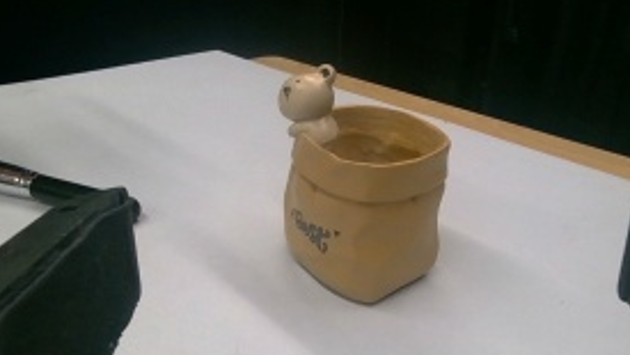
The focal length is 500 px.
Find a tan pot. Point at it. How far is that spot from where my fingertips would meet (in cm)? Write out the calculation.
Where the fingertips would meet: pixel (370, 198), depth ≈ 11.2 cm
Tan pot: pixel (363, 191), depth ≈ 21.6 cm
Forward = object depth - fingertip depth = 21.6 - 11.2 = 10.4 cm
Right of the fingertips ≈ 0.5 cm
Down from the fingertips ≈ 0.3 cm
Total distance = sqrt(forward^2 + right^2 + down^2) = sqrt(10.4^2 + 0.5^2 + 0.3^2) = 10.4 cm
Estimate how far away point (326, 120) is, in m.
0.241
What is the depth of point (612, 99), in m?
1.829
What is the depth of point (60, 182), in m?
0.321
